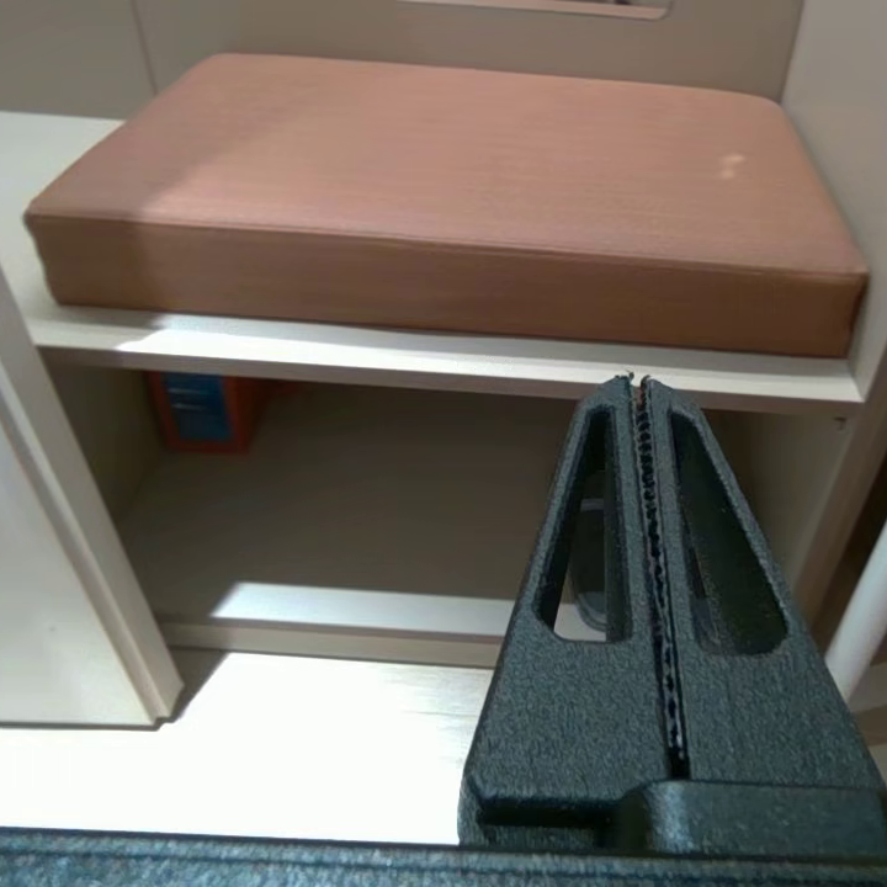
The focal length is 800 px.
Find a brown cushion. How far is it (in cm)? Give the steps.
Pixel: (322, 189)
Edges: (65, 172), (844, 226)
Apparent size = √((844 − 65)² + (226 − 172)²) = 781 px
Physical size ≈ 66.1 cm
Depth = focal length × physical size / apparent size = 800 × 66.1 / 781 = 67.7 cm
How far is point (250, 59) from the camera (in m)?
0.91
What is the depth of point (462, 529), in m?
0.99
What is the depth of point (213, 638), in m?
0.90
